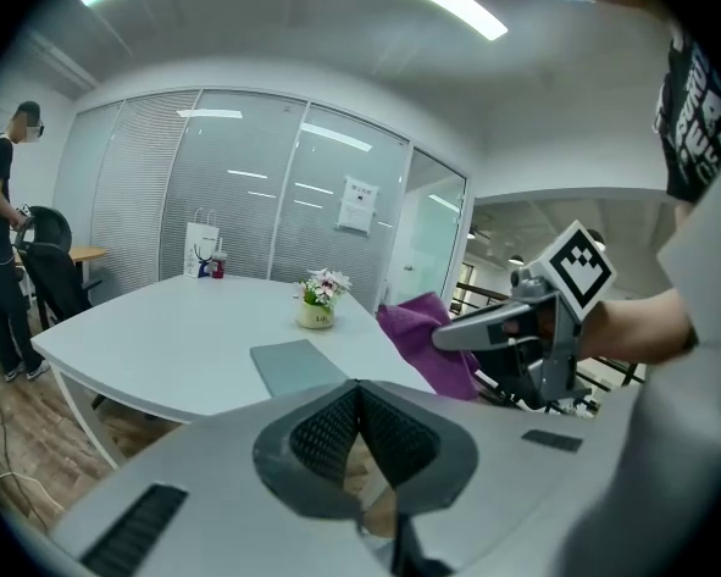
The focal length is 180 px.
Query: Looking at this photo, what's the depth of the point at (283, 317)? Give it in inches.
Result: Depth: 23.9 in.
Query: The point at (423, 245) closer than 50 in to the lens?
Result: No
Query: How far away from the viewer does the point at (256, 247) sit? Give it in inches.
Result: Roughly 56.7 in.
Query: Is the point at (332, 378) nearer to the point the photo was taken from than the point at (481, 320)?
Result: No
Query: I need the actual distance from the point at (423, 245) to the point at (289, 214), not the on-screen one. Give it in inches.
Result: Roughly 60.0 in in a straight line.
Query: distance the point at (481, 320) and the point at (256, 247)
Give it in inches.
Result: Approximately 66.0 in.
Query: From the camera, how far is the point at (289, 214)? Give it in inches.
Result: 57.9 in, roughly.
